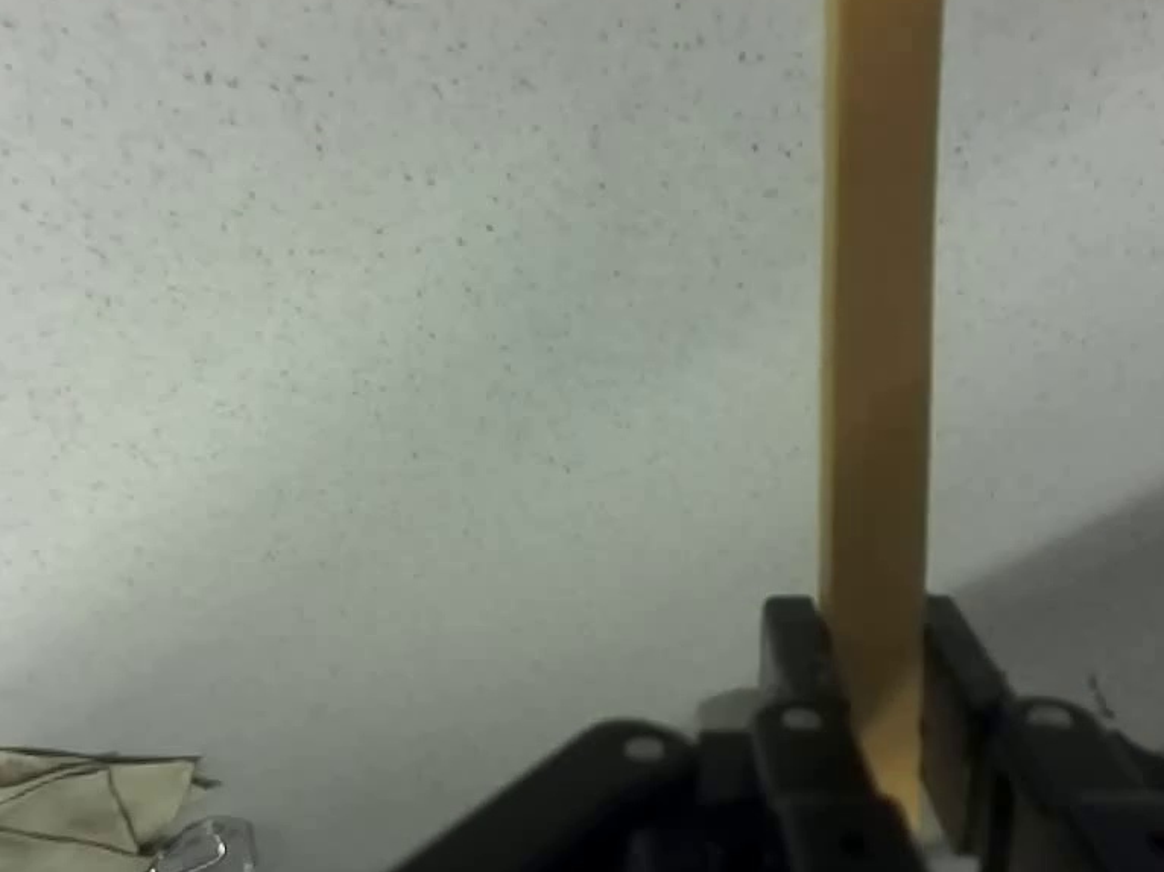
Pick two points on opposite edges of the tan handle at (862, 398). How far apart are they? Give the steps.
Real span ≈ 1.4 cm
Edges: (822, 398), (929, 400)
Apparent span = √((929 - 822)² + (400 - 398)²) = 107 px
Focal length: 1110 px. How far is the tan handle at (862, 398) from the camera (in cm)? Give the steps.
Depth = focal length · real span / apparent span = 1110 · 1.4 / 107 = 14.5 cm
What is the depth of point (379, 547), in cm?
46.2
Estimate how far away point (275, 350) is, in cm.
36.6
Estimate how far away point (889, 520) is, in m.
0.149
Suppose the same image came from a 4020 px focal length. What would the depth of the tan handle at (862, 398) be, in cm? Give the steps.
Depth = focal length · real span / apparent span = 4020 · 1.4 / 107 = 52.6 cm
